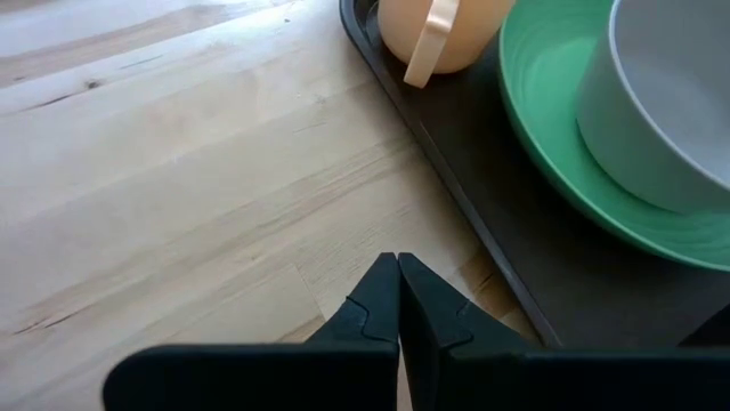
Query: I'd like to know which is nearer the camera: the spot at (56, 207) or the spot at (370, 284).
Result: the spot at (370, 284)
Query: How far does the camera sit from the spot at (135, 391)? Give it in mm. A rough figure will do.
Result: 34 mm
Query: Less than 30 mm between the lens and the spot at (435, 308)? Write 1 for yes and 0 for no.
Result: 0
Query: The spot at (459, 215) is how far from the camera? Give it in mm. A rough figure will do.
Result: 239 mm
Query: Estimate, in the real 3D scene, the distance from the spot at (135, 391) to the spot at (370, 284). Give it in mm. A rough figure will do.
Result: 53 mm
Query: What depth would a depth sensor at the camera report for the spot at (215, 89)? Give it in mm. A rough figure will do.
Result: 242 mm
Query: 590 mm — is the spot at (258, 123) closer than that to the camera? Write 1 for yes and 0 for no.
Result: 1
